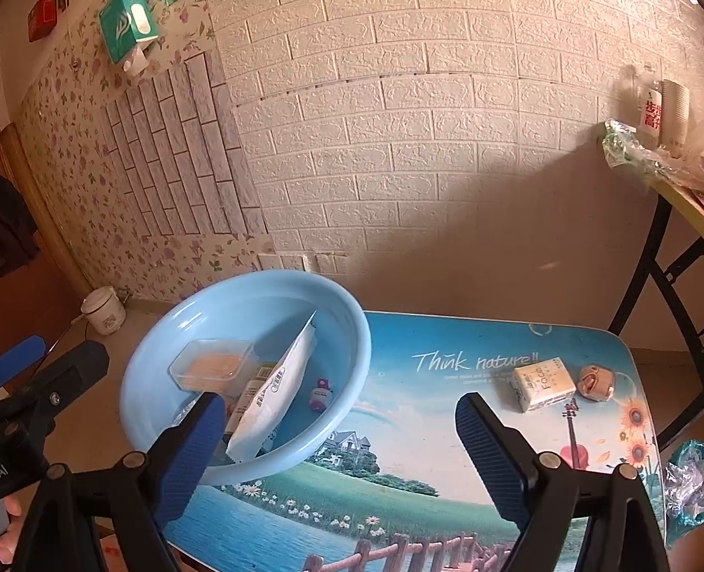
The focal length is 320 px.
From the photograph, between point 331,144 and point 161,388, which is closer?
point 161,388

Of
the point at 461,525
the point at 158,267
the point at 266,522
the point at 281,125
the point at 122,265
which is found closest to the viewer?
the point at 461,525

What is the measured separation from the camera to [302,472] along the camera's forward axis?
0.253m

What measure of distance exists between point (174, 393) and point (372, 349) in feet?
0.800

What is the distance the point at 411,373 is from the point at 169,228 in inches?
42.56

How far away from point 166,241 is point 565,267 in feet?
4.534

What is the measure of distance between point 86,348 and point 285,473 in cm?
22.3

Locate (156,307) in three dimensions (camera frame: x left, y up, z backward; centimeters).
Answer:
(102.0, -9.6, -140.7)

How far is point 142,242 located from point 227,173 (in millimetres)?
642

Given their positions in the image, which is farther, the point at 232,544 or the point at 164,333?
the point at 164,333

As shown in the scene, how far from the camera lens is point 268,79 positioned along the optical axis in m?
0.622

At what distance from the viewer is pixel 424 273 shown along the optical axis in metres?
0.865

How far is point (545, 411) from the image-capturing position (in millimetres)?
262

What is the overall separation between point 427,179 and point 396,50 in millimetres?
314

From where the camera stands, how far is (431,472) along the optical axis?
0.783 feet

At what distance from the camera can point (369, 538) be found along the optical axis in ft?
0.641

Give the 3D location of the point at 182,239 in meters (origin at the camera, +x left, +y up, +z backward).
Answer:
(0.639, 0.187, -1.053)

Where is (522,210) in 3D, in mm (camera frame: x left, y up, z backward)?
(-413, 188, -663)

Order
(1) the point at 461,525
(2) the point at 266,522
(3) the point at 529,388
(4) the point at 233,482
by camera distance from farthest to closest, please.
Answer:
(3) the point at 529,388
(2) the point at 266,522
(1) the point at 461,525
(4) the point at 233,482

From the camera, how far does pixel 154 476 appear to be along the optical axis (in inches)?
2.23

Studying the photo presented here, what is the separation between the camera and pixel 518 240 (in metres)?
0.714

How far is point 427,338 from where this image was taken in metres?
0.372

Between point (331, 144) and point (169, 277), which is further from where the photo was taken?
point (169, 277)
